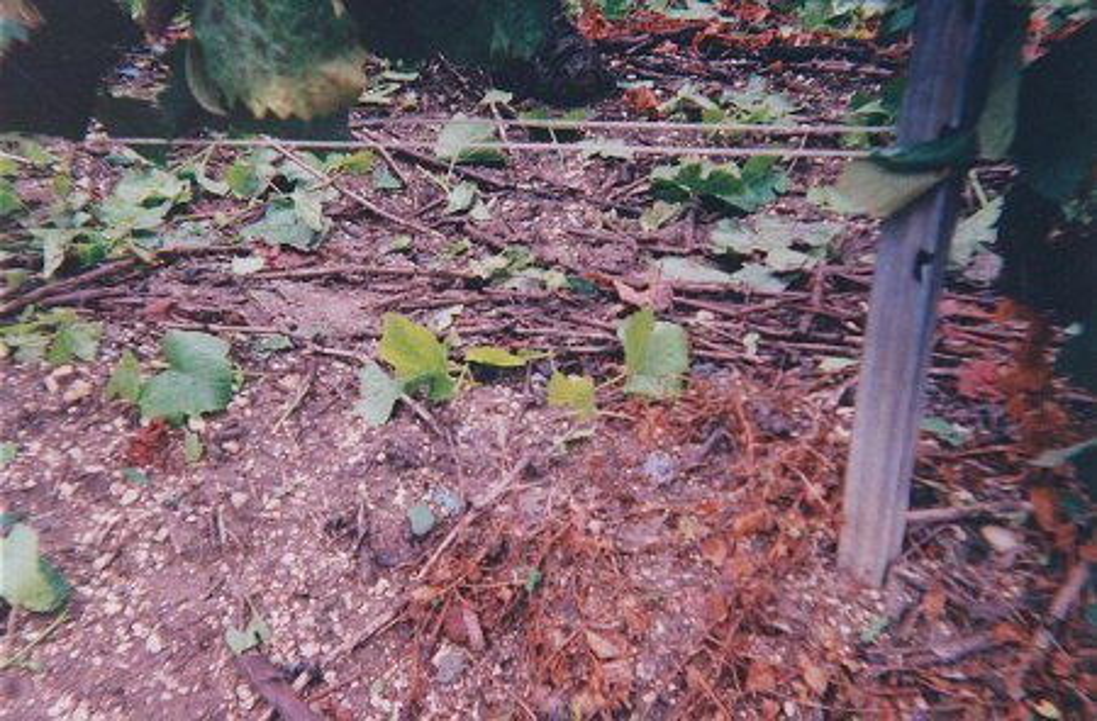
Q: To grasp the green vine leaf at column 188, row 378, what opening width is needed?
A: 11.3 cm
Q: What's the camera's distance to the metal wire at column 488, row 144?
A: 115.8 cm
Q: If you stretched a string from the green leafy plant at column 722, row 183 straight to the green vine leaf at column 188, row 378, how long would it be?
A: 76.5 cm
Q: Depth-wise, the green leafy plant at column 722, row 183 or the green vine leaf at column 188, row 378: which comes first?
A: the green vine leaf
